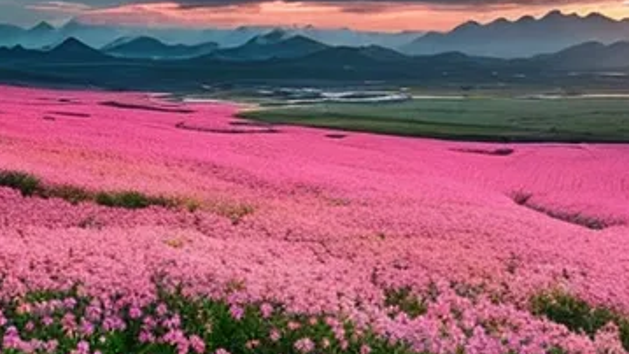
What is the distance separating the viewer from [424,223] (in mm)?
17845

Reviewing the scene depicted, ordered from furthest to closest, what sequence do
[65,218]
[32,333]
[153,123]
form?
[153,123] → [65,218] → [32,333]

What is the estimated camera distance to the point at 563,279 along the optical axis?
41.4ft

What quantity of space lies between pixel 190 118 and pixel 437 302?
226ft

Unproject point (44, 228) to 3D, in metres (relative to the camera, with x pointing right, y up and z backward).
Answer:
(-4.62, -0.89, -12.89)

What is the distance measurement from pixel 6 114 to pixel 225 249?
115 ft

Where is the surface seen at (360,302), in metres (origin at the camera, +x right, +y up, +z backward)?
(0.61, -1.65, -9.59)

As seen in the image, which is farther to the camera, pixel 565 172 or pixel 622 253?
pixel 565 172

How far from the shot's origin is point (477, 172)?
142ft

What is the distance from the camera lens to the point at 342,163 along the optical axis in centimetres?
3730

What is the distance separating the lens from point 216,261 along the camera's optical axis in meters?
10.5

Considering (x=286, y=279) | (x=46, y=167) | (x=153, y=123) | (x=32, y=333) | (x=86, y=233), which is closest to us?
(x=32, y=333)

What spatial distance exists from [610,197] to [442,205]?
17.9 meters

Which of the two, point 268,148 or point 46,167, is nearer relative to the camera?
point 46,167

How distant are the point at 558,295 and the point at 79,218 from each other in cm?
928

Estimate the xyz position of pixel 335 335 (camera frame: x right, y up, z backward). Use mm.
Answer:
(242, -1757, -8089)

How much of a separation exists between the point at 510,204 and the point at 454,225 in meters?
10.9

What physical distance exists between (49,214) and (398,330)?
9.07m

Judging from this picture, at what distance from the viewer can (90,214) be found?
608 inches

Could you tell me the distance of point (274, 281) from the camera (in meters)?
9.60

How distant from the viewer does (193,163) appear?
26890 mm

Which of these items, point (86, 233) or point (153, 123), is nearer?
point (86, 233)
